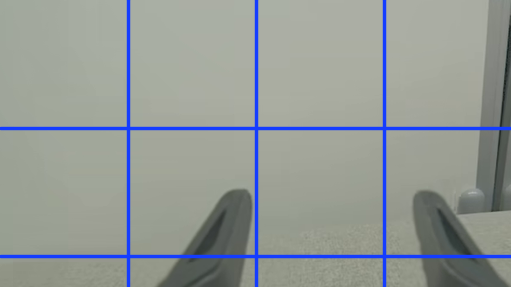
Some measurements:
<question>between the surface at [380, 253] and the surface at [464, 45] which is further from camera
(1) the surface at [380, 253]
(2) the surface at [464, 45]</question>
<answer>2</answer>
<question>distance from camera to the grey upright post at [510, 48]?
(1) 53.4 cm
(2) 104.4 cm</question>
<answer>1</answer>
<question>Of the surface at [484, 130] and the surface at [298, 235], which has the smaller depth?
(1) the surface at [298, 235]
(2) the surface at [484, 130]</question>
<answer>1</answer>
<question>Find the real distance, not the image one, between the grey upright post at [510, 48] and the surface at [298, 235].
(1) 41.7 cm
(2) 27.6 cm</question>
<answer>1</answer>
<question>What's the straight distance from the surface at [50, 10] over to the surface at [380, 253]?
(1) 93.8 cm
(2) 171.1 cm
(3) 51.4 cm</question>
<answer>3</answer>
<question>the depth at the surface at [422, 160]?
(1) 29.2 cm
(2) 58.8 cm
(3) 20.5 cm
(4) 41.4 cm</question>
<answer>2</answer>
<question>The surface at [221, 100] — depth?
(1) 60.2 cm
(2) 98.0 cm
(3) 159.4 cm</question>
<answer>1</answer>
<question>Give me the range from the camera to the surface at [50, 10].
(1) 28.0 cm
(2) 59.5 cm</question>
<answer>2</answer>
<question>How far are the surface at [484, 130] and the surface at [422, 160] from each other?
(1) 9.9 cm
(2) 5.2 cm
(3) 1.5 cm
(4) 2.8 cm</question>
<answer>1</answer>
